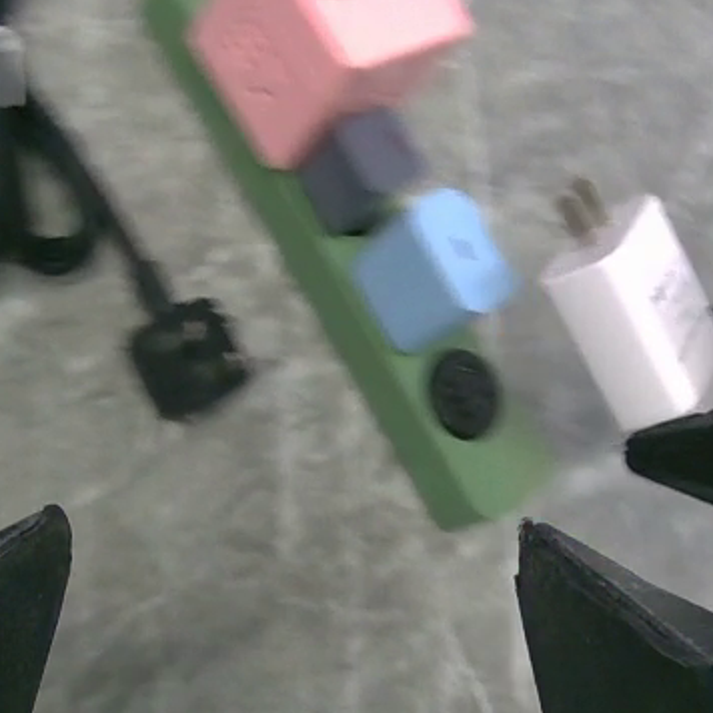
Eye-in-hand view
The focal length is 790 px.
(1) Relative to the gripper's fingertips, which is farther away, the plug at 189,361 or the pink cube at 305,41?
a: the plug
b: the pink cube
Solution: b: the pink cube
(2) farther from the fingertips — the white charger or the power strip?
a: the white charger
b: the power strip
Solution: b: the power strip
